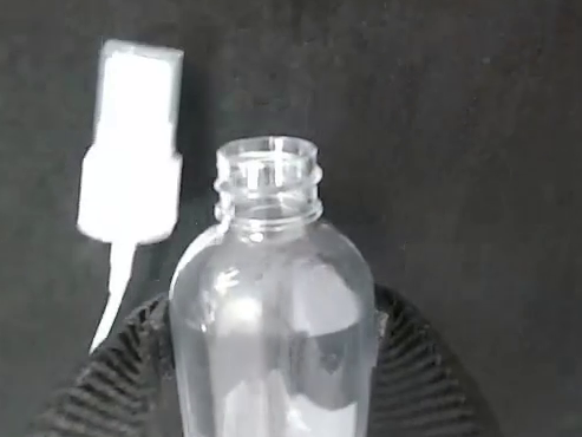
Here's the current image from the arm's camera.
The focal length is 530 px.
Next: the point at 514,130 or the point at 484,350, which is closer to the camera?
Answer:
point at 514,130
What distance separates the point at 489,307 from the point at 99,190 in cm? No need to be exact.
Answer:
12
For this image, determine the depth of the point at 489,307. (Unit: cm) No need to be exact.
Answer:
16
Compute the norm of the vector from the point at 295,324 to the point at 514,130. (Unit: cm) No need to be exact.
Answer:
8
